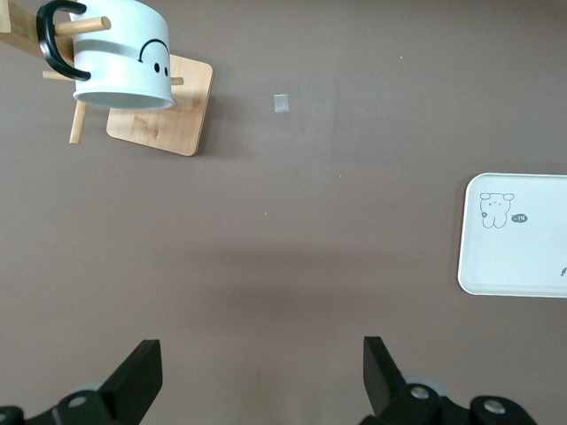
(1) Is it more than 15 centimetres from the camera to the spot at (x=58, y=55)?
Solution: Yes.
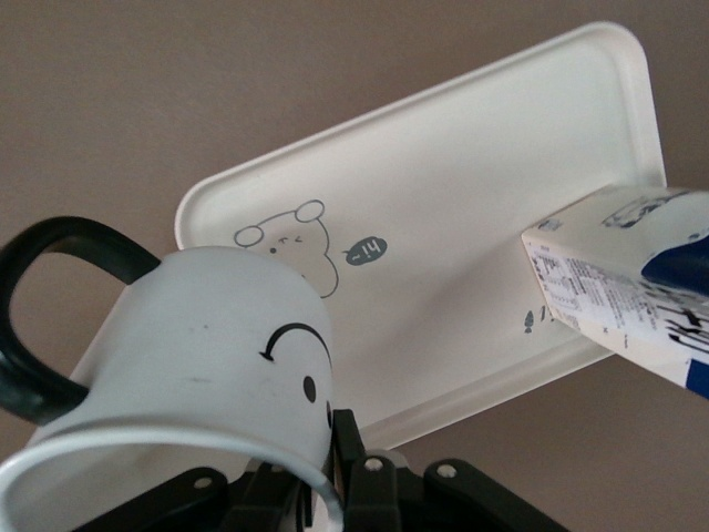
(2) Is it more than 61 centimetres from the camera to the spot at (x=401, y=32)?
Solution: No.
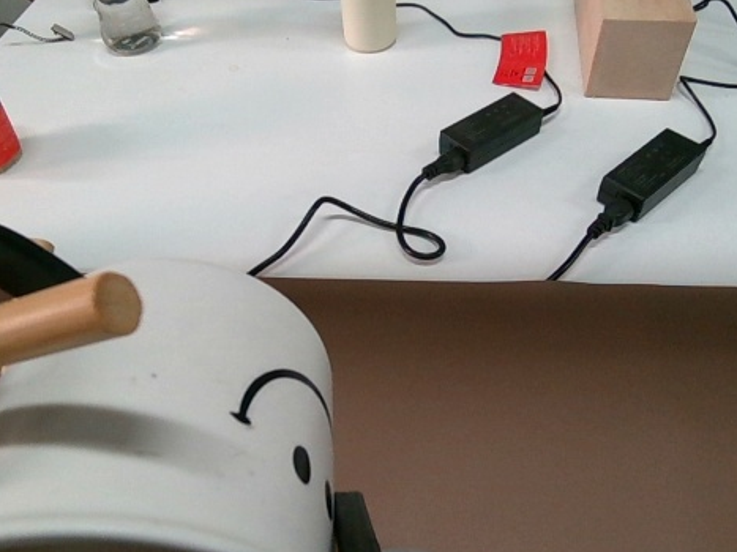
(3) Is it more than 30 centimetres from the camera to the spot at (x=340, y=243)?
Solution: Yes.
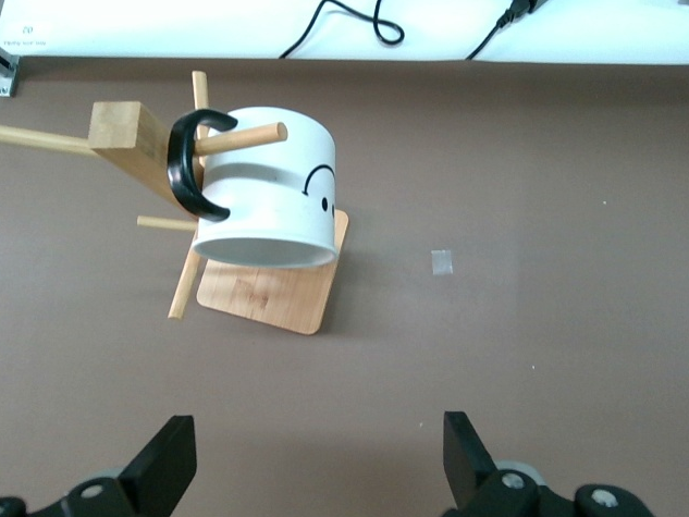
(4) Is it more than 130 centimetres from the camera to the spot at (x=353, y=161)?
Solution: No.
